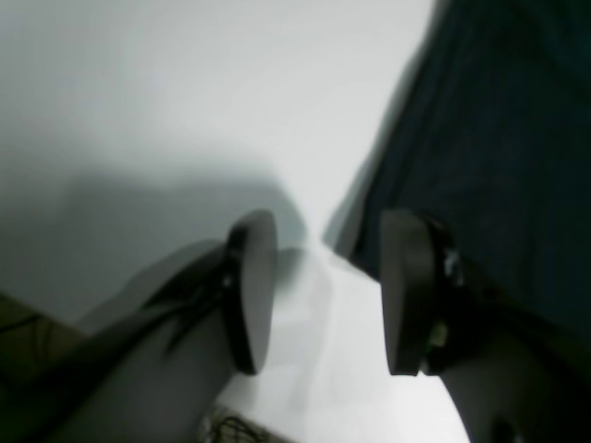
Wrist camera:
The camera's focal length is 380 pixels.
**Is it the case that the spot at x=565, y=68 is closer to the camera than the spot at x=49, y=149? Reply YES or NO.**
NO.

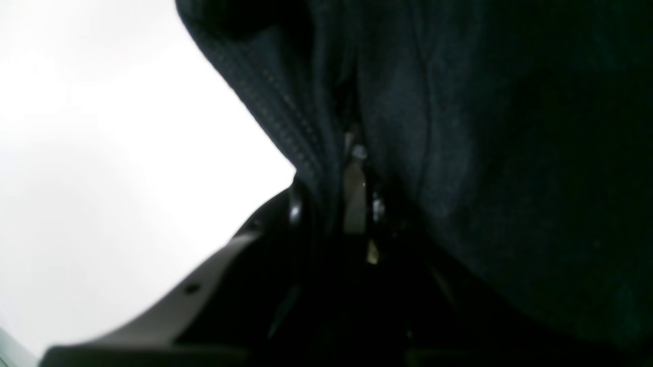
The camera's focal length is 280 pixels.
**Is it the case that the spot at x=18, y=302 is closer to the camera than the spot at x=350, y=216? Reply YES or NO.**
NO.

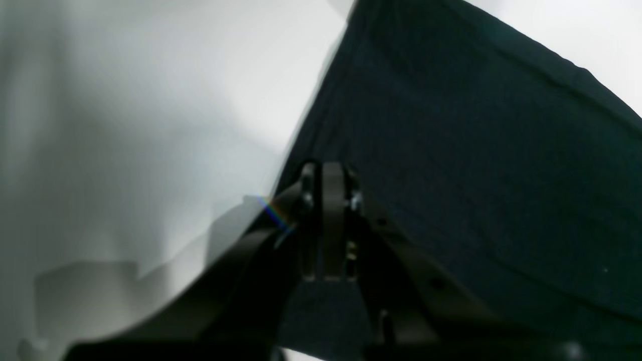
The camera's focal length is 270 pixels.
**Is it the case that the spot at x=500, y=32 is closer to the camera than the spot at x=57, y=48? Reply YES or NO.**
NO.

